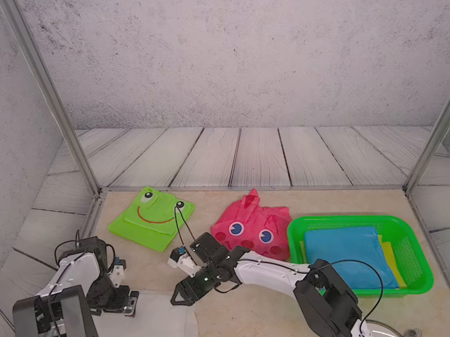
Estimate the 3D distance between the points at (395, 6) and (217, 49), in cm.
45.5
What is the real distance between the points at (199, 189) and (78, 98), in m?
0.491
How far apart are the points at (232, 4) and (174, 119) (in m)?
0.374
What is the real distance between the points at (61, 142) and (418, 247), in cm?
113.4
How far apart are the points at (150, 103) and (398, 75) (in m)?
0.733
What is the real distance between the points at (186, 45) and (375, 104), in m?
0.589
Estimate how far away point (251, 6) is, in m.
0.818
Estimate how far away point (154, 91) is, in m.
0.987
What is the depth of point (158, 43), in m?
0.886
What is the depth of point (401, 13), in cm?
83.0
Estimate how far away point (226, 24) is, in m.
0.852
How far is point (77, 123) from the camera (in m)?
1.061
